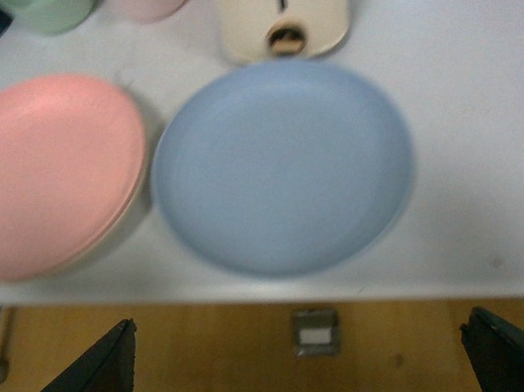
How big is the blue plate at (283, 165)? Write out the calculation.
Physical size ≈ 21.9 cm
Edge pixels: (169, 225), (397, 111)
Size in pixels = sqrt((397 - 169)^2 + (225 - 111)^2) = 255 px
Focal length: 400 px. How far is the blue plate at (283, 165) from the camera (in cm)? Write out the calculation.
Distance from the camera = focal length * physical size / size in pixels = 400 * 21.9 / 255 = 34.4 cm
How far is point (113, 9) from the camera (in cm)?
51.5
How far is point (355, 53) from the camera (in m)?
0.41
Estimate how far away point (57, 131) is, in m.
0.43
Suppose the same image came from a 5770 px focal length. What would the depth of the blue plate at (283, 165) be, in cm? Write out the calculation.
Distance from the camera = focal length * physical size / size in pixels = 5770 * 21.9 / 255 = 495.5 cm
